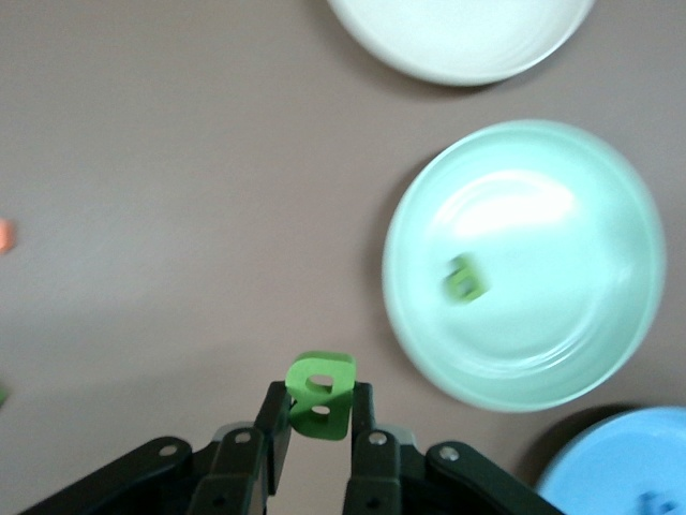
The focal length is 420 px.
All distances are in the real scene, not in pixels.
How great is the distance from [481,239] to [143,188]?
0.241 metres

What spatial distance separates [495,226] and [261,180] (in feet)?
0.561

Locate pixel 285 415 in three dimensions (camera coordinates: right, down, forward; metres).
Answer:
(-0.021, 0.054, 0.146)

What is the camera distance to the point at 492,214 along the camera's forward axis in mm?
300

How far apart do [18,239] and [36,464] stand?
0.155m

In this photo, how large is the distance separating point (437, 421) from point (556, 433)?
3.73 inches

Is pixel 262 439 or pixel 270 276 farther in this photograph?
pixel 270 276

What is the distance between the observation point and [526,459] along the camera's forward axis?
0.315 meters

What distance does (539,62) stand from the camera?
30.4 cm

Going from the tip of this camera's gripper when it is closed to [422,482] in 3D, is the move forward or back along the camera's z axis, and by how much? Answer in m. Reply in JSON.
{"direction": "back", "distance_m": 0.057}

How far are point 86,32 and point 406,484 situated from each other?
0.333m

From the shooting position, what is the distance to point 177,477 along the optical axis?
105mm

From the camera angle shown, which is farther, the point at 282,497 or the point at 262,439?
the point at 282,497

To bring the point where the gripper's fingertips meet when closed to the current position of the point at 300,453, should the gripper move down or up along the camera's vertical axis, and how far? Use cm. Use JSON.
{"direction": "down", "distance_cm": 7.6}

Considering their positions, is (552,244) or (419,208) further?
(552,244)

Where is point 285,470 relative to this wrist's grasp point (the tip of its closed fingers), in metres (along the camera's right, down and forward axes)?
(-0.034, 0.089, 0.136)

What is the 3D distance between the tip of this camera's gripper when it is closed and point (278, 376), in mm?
139

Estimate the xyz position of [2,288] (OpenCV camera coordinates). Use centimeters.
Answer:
(-23.3, 1.8, 28.0)

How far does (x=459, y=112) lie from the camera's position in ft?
0.987

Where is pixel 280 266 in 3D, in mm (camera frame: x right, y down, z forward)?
(-47, 3, 294)

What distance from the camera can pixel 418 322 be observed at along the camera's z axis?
0.922 ft

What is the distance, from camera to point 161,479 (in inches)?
4.00

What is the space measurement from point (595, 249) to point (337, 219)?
0.632 ft

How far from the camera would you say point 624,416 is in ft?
0.969

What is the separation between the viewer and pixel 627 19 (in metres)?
0.308
